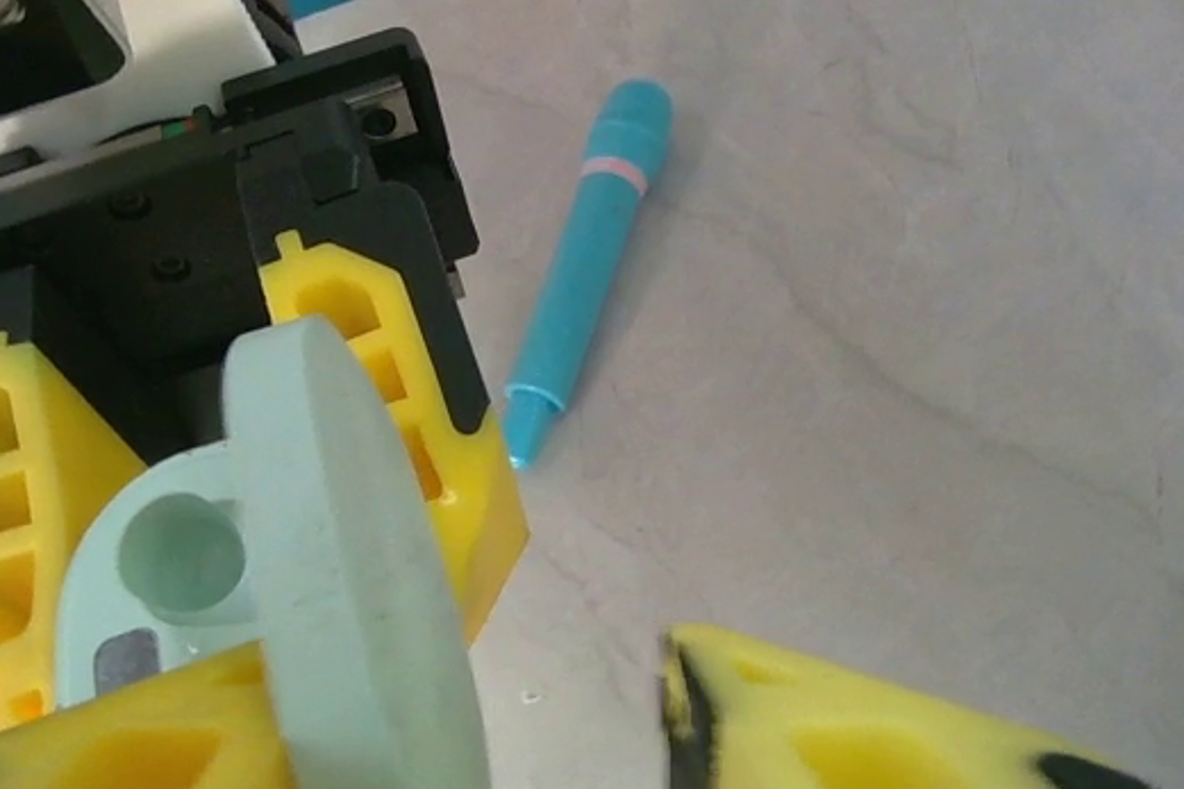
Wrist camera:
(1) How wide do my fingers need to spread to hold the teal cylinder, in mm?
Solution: 33
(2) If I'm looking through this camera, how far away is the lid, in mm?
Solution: 71
